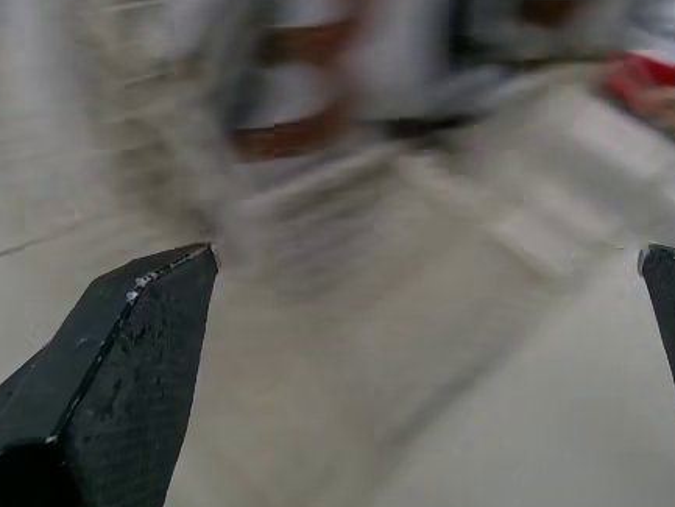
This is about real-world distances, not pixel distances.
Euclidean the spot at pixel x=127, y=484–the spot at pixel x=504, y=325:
30.2 centimetres
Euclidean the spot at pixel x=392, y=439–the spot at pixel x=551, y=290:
15.4 centimetres
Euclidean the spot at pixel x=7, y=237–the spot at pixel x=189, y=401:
27.9 centimetres
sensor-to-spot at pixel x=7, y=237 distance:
32.5 centimetres
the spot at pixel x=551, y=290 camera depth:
37.6 centimetres
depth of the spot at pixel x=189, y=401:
9.0 centimetres
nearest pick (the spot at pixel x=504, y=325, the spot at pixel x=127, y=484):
the spot at pixel x=127, y=484
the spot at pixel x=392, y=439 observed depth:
28.5 centimetres
